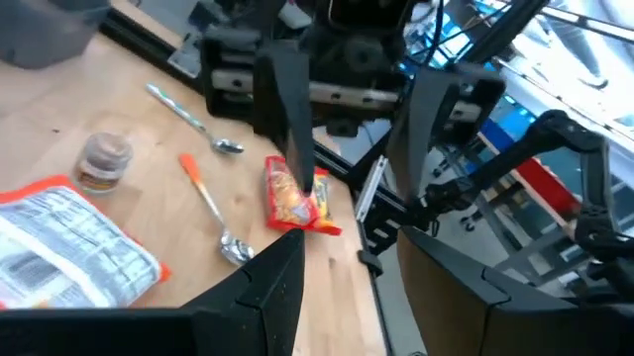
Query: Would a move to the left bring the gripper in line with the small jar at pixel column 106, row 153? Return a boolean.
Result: true
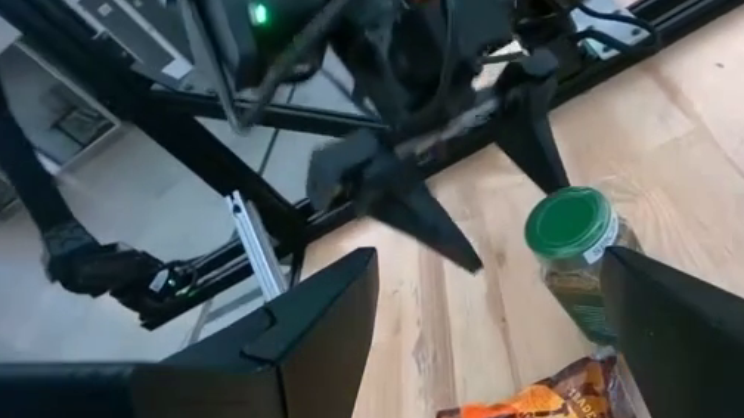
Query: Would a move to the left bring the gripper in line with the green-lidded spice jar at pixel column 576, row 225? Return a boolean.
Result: false
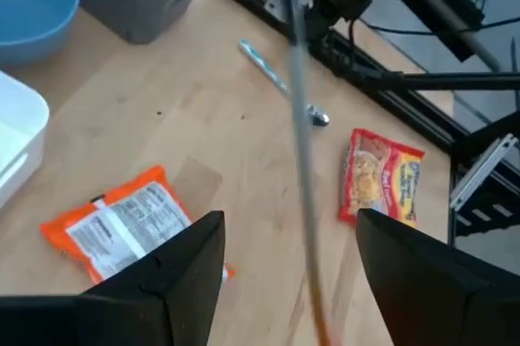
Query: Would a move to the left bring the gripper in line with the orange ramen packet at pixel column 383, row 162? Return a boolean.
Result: false
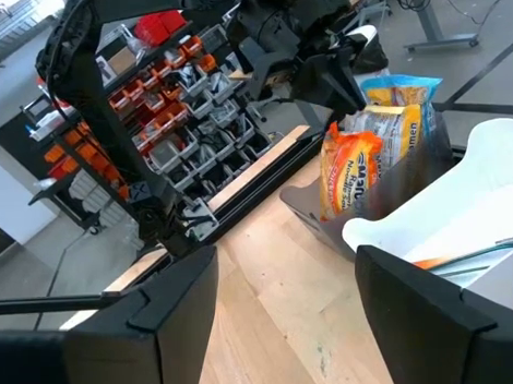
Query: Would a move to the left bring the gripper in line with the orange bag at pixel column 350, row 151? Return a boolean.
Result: false
